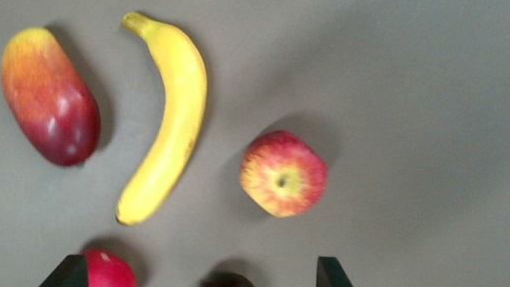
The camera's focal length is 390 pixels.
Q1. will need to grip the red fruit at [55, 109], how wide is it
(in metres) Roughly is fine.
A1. About 0.06 metres

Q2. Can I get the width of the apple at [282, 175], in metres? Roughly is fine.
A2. About 0.07 metres

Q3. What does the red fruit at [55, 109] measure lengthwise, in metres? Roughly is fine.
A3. About 0.11 metres

